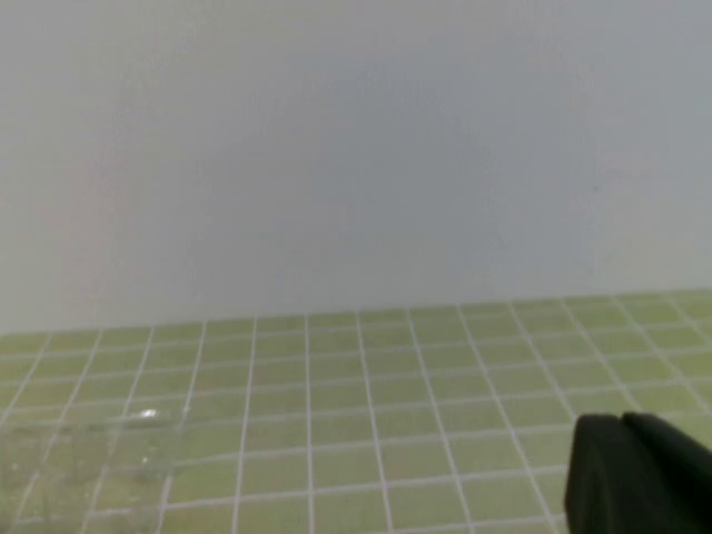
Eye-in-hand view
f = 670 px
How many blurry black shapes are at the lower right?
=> There is one.
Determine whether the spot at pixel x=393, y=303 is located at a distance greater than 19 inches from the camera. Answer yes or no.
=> yes
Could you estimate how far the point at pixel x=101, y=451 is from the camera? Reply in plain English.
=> About 18.8 inches from the camera.
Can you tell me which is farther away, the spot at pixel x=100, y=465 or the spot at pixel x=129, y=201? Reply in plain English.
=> The spot at pixel x=129, y=201 is deeper.
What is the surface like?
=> Green with a pale grid
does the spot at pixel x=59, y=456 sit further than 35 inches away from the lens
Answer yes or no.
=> no
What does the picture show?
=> A green surface with a grid of pale lines in front of a plain pale grey wall, with a clear, see-through object at the lower left and a blurry dark shape at the lower right.
